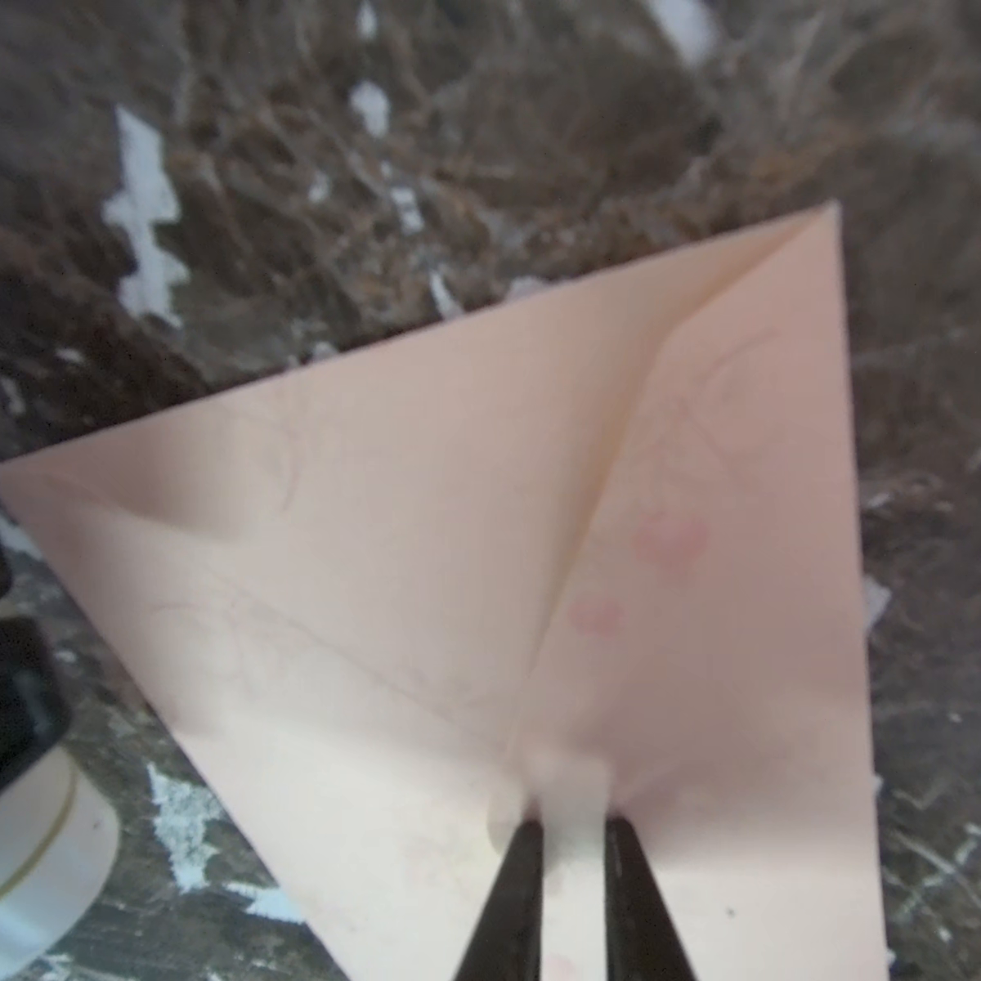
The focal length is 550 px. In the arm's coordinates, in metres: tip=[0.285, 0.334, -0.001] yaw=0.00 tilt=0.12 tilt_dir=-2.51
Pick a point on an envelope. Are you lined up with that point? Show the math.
Envelope: at (463, 577)
Going straight down, the gripper lands at: (564, 806)
Error right in the picture ≈ -0.015 m
Error up in the picture ≈ 0.044 m
Picture right, in the arm's axes = (cos(yaw), sin(yaw)) = (cos(0.00), sin(0.00)) = (1.000, 0.000)
Picture up, in the arm's axes = (-sin(yaw), cos(yaw)) = (0.000, 1.000)
Move = error right · picture right + error up · picture up = -0.015 · (1.000, 0.000) + 0.044 · (0.000, 1.000) = (-0.015, 0.044) m
Target = tip + move = (0.285, 0.334) + (-0.015, 0.044) = (0.270, 0.378) m
Length of the move = √((-0.015)² + 0.044²) = 0.046 m
Lined up (within 0.02 m)? 0.046 ≥ 0.02, so no
